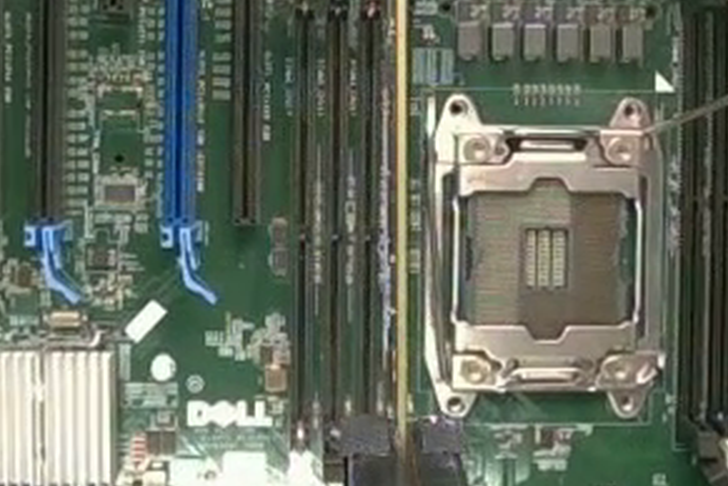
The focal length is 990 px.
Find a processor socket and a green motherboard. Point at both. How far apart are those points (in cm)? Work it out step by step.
Processor socket: at (541, 216), depth: about 31.4 cm
Green motherboard: at (176, 259), depth: about 31.0 cm
Gap across the image: about 11.6 cm
Depth gap = 31.4 - 31.0 = 0.4 cm
Straight-line distance = sqrt(gap across the image^2 + depth gap^2) = sqrt(11.6^2 + 0.4^2) = 11.6 cm
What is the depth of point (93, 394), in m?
0.301
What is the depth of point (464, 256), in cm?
31.3
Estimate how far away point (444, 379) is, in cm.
31.3
